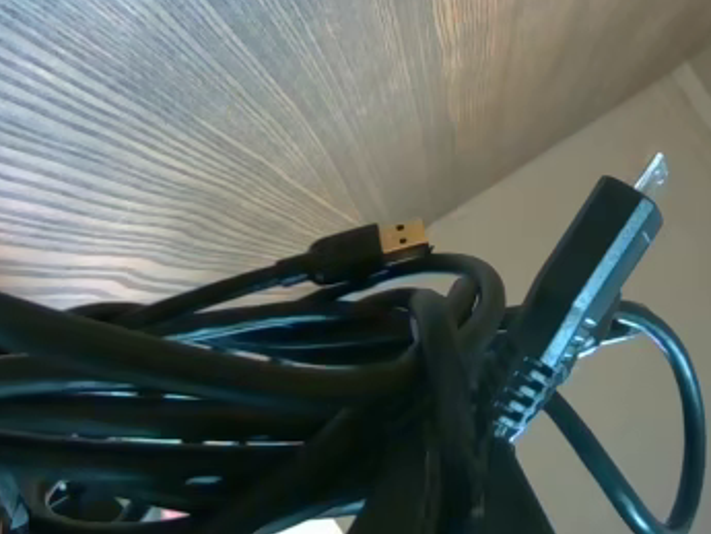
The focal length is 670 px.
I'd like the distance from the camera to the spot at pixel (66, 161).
Roughly 28.0 centimeters from the viewpoint.
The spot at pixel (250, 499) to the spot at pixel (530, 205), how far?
They're about 86.7 centimeters apart.
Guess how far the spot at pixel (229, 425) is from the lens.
About 10.5 centimeters from the camera.
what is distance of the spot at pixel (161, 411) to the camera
Approximately 10.7 centimeters.
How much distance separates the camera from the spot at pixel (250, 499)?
The depth is 10.0 centimeters.
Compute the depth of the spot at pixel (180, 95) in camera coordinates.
27.7 centimeters, roughly.
